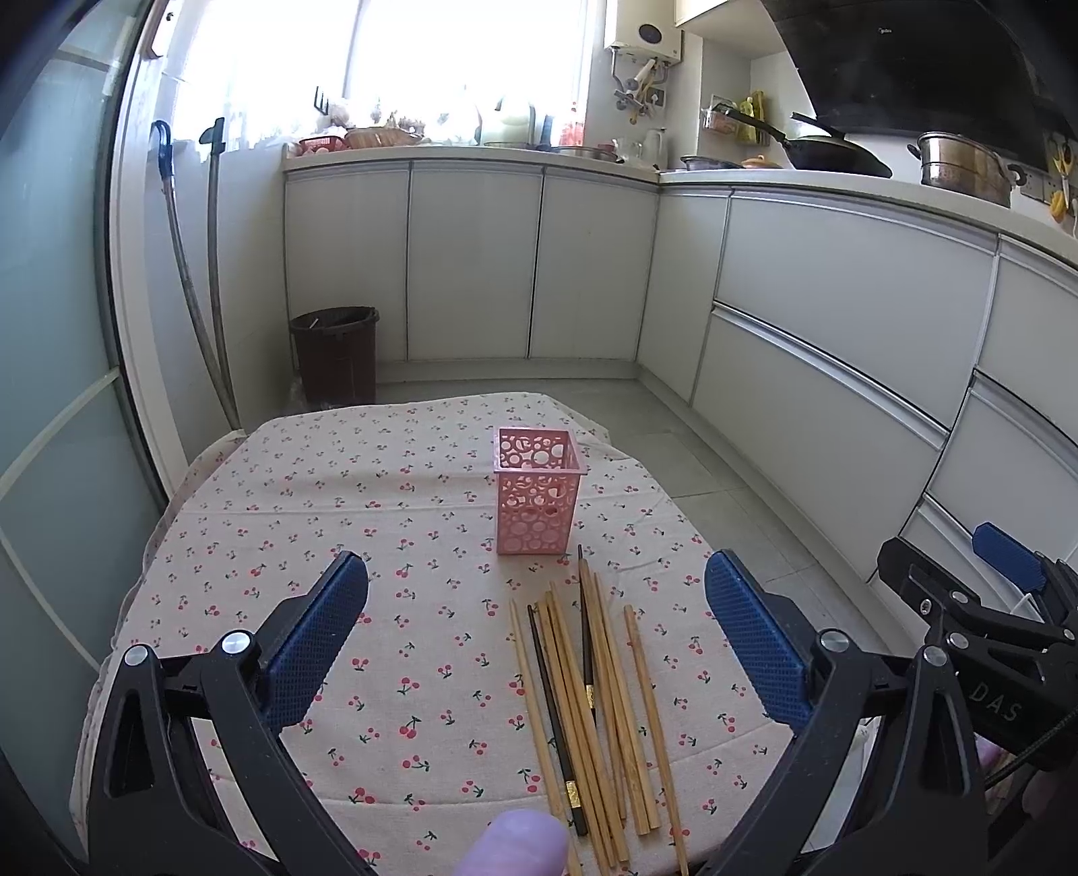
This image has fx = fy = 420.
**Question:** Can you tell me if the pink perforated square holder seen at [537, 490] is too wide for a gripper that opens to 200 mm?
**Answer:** no

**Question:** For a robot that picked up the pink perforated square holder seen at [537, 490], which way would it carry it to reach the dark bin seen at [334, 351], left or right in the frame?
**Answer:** left

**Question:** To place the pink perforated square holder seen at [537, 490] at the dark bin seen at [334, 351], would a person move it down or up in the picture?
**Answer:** up

